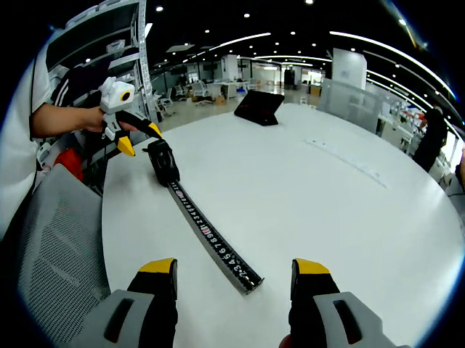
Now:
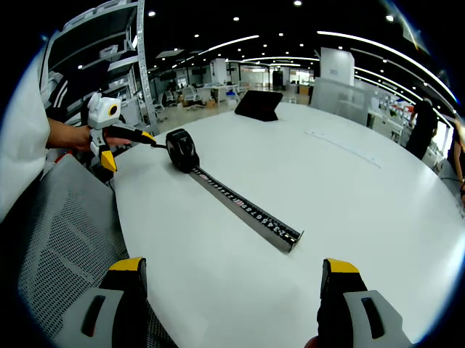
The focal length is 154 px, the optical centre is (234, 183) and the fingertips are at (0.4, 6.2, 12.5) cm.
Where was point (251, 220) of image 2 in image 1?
[214, 253]
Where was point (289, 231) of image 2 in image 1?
[251, 273]
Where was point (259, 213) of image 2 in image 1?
[224, 246]
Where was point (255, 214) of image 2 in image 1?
[219, 246]
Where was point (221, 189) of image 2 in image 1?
[192, 211]
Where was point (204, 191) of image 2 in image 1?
[177, 211]
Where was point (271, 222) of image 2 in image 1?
[233, 258]
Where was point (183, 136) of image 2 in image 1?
[161, 150]
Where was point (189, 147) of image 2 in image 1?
[166, 161]
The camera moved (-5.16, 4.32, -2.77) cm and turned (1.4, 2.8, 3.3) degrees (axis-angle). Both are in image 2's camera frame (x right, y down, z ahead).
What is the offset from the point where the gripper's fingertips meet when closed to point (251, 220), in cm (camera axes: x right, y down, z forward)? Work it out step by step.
In image 1: (214, 253)
Lens distortion: small
Without the rotation = (214, 253) rotated by (-1.4, -2.8, -3.3) degrees = (210, 259)
Disparity in x = 210 - 251 = -41 px
Pixels from centre = 210 - 234 = -24 px
Depth = (focal length · move right - pixels from centre · move ahead) / disparity = (154 · (-5.16) - (-24) · (-2.77)) / (-41) = (-794.64 - 66.48) / (-41) = -861.12 / (-41) = 21.0 cm
Right of the camera = (x - centre x) · depth / focal length = (251 - 234) · 21.0 / 154 = 2.3 cm
Down from the camera = (y - centre y) · depth / focal length = (220 - 183) · 21.0 / 154 = 5.0 cm
From the fingertips = (right, down, depth) - fingertips = (2.3, 5.0, 21.0) - (0.4, 6.2, 12.5) = (1.9, -1.2, 8.5) cm
Between the fingers? no
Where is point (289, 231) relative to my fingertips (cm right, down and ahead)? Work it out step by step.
In image 1: (251, 273)
Lens distortion: too large to triangulate
Estimated depth ≈ 17.6 cm
Right of the camera ≈ 6.8 cm
Down from the camera ≈ 5.9 cm
From the fingertips = (right, down, depth) - fingertips = (6.8, 5.9, 17.6) - (0.4, 6.2, 12.5) = (6.4, -0.3, 5.1) cm
Between the fingers? no
